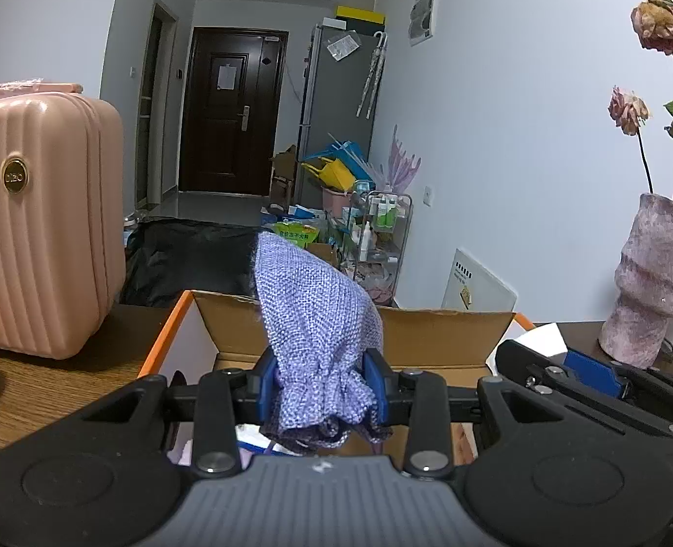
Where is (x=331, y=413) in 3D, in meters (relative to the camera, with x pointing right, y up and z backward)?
(-0.001, -0.044, -0.110)

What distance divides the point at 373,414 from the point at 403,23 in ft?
8.593

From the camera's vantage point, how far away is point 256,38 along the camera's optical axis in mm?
3642

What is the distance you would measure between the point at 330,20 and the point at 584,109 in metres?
2.266

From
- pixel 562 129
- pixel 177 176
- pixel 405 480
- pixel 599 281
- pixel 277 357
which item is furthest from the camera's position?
pixel 177 176

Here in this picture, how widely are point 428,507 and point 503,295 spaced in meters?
1.139

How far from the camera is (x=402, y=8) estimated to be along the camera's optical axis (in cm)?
203.4

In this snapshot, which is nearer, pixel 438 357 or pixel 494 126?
pixel 438 357

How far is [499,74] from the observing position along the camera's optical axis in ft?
3.543

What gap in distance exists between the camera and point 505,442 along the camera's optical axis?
0.063 metres

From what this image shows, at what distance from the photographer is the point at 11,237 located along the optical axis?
196 mm

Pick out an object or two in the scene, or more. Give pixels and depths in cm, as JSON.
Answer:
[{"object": "pink ribbed suitcase", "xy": [23, 228], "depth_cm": 19.6}, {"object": "lavender knitted cloth", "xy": [319, 325], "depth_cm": 13.9}, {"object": "brown wooden table", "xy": [57, 394], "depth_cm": 22.7}, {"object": "open cardboard box", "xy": [443, 336], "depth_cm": 34.3}]

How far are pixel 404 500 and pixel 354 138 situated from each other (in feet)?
9.351

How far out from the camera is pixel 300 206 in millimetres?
2681

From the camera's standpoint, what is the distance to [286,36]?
366.8 centimetres

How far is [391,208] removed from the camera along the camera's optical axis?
1.750m

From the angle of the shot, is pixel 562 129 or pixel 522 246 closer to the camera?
pixel 562 129

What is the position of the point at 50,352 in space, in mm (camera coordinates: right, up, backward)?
(-247, -71, -240)
